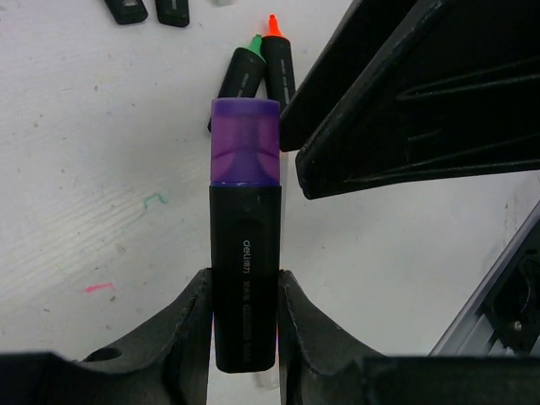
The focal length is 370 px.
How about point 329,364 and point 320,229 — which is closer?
point 329,364

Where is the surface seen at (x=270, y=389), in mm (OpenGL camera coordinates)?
(0, -124, -240)

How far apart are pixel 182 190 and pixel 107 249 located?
0.198 feet

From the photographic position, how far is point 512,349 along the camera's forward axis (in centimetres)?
35.9

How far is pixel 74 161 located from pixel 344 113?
0.602 feet

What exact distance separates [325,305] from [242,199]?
173 mm

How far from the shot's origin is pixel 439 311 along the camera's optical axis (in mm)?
335

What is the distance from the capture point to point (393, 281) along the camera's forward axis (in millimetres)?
317

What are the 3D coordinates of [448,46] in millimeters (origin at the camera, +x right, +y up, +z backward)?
(44, 38, -91)

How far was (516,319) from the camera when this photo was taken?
36.7cm

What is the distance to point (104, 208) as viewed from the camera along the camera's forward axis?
22.2cm

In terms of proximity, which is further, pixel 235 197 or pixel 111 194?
pixel 111 194

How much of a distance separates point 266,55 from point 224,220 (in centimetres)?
20.9

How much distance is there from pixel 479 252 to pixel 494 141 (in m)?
0.337

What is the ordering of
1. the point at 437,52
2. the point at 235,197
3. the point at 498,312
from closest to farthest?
the point at 437,52 → the point at 235,197 → the point at 498,312

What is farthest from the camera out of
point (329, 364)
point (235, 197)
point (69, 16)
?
point (69, 16)

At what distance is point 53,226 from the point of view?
0.207 m

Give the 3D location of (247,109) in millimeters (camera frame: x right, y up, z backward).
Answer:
(-8, 33, -134)

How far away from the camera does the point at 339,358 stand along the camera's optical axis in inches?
2.67

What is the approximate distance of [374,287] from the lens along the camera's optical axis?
30.6 cm

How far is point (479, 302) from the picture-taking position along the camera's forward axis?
36.1 cm

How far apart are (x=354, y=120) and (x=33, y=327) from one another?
193 mm

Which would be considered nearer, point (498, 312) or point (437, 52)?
point (437, 52)
